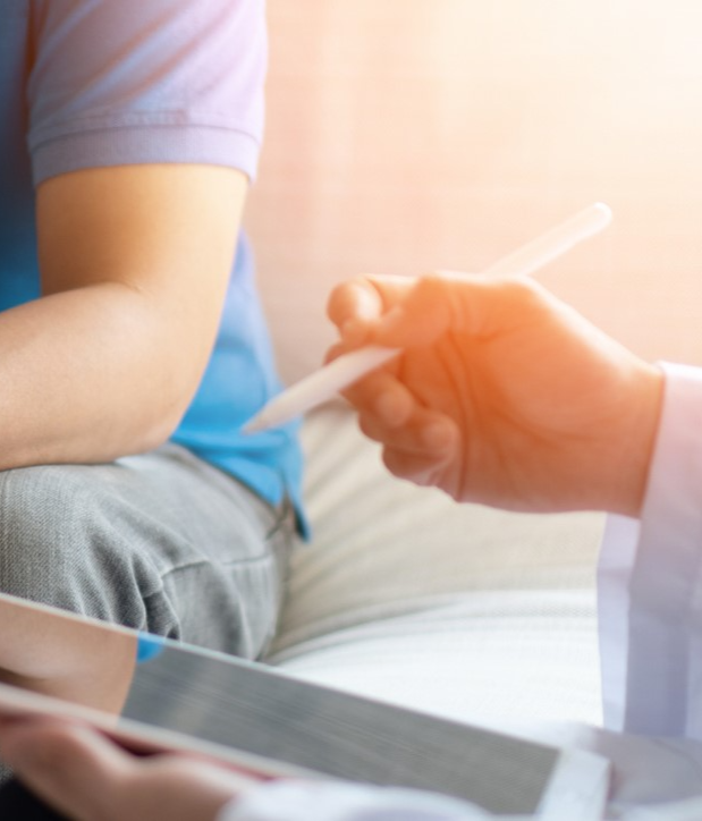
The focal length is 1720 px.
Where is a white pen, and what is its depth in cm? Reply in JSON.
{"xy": [378, 356], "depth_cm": 63.9}
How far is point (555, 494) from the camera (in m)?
0.679
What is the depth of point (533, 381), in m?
0.651
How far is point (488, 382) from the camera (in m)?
0.674
